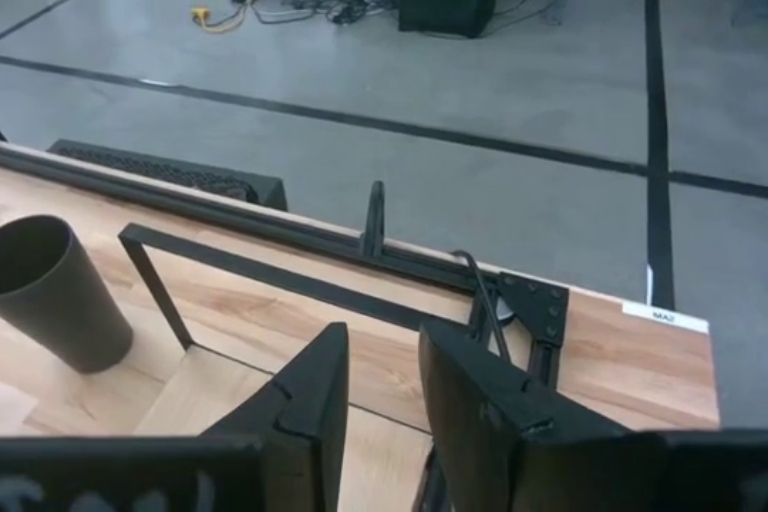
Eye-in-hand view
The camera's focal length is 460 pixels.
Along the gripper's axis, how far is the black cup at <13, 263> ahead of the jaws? 23.9 cm
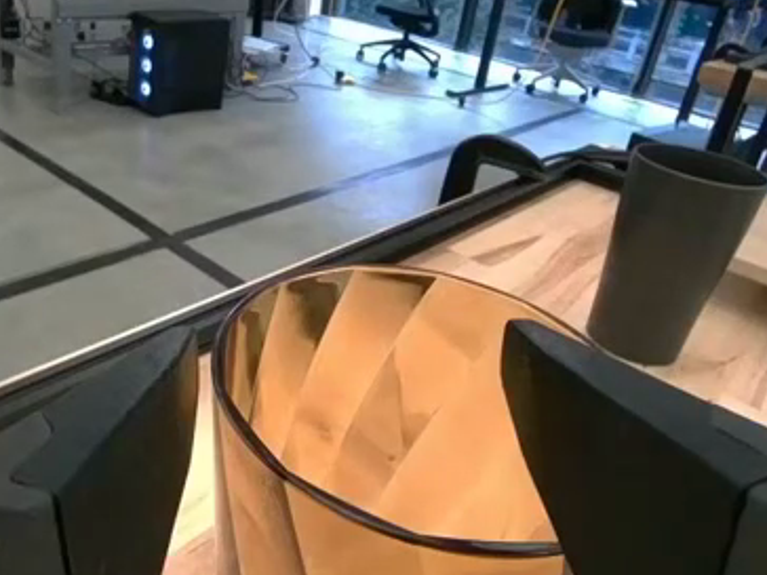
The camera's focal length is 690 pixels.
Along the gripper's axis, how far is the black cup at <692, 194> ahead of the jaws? 27.8 cm
